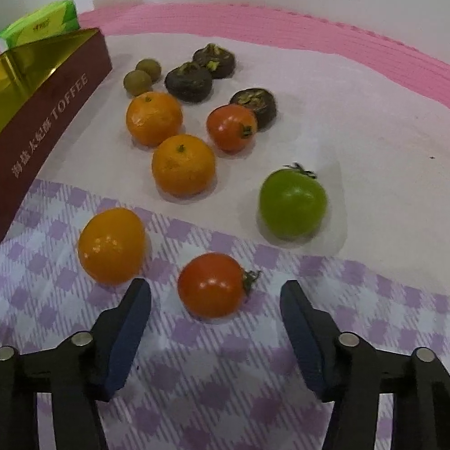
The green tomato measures 37 mm across.
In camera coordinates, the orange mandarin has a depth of 123 mm.
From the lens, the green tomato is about 133 mm away.
